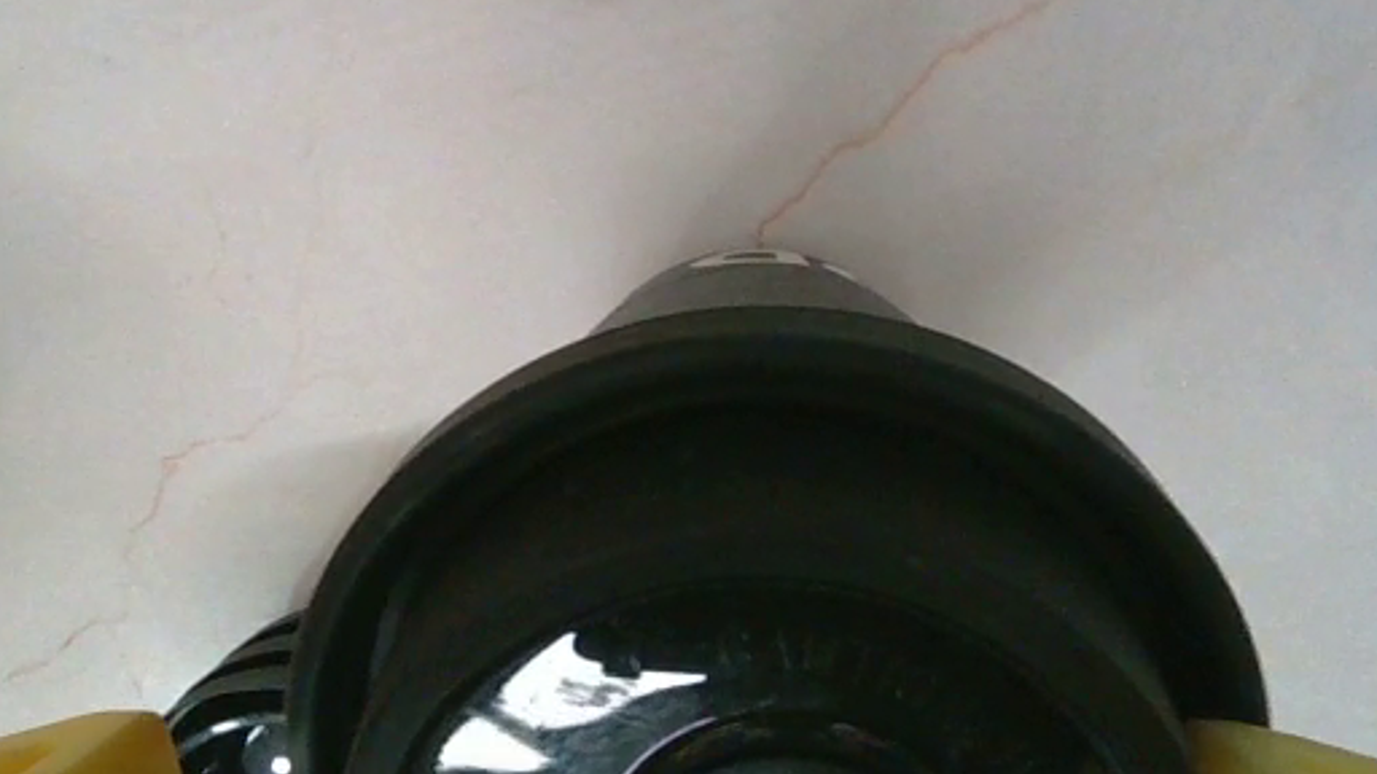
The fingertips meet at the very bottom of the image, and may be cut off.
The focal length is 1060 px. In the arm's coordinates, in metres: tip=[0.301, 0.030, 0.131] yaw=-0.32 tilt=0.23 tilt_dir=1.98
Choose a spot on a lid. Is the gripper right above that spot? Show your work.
Lid: at (767, 689)
Where the gripper would land: (669, 770)
Gap right in the image ~ 0.009 m
Gap up in the image ~ 0.014 m
Image right, in the arm's axes = (cos(yaw), sin(yaw)) = (cos(-0.32), sin(-0.32)) = (0.949, -0.315)
Image up, in the arm's axes = (-sin(yaw), cos(yaw)) = (0.315, 0.949)
Move = gap right * image right + gap up * image up = 0.009 * (0.949, -0.315) + 0.014 * (0.315, 0.949) = (0.013, 0.010) m
Target = tip + move = (0.301, 0.030) + (0.013, 0.010) = (0.314, 0.040) m
Length of the move = sqrt(0.013**2 + 0.010**2) = 0.016 m
Lined up (within 0.02 m)? 0.016 < 0.02, so yes
